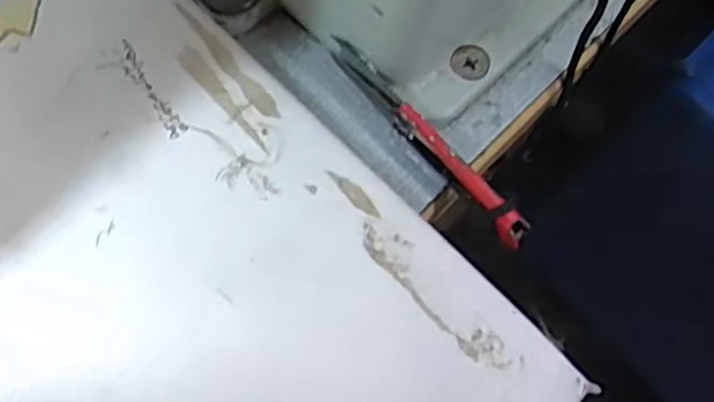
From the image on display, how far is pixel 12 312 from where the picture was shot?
255mm

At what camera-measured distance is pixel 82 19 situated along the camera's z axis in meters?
0.291

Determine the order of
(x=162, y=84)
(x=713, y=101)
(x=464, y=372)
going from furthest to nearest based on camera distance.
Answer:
(x=713, y=101) → (x=162, y=84) → (x=464, y=372)

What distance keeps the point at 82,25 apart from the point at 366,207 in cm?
13.4

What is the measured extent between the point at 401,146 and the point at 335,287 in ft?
0.224

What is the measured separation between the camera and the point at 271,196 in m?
0.273

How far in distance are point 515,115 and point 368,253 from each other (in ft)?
0.297

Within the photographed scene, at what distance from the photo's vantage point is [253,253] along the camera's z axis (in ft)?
0.874

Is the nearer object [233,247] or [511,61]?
[233,247]

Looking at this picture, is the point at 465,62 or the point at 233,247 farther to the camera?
the point at 465,62

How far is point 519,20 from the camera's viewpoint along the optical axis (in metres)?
0.307

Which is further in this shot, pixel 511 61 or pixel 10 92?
pixel 511 61

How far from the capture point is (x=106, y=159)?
0.274 m

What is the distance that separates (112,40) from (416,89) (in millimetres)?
121

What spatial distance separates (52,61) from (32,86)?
0.042 feet

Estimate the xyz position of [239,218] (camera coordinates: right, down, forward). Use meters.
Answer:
(-0.043, 0.006, 0.270)

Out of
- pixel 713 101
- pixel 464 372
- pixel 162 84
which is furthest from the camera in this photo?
pixel 713 101

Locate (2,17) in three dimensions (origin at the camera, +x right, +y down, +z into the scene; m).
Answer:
(-0.138, -0.071, 0.287)

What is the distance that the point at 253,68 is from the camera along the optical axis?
0.945ft

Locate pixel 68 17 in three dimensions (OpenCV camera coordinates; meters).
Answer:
(-0.114, -0.072, 0.291)

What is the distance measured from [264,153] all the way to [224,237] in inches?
1.38

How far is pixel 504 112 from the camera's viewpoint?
0.306m

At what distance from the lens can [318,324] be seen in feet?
0.853
